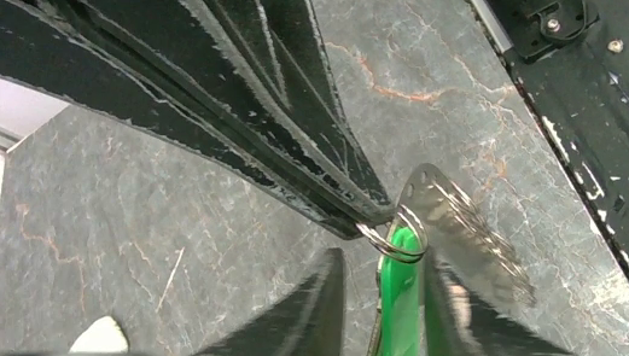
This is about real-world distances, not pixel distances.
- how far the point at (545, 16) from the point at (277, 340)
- 0.419 m
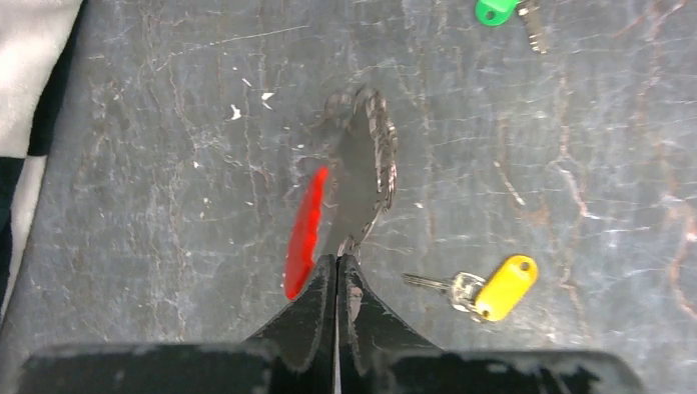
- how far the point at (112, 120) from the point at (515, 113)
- 0.281 m
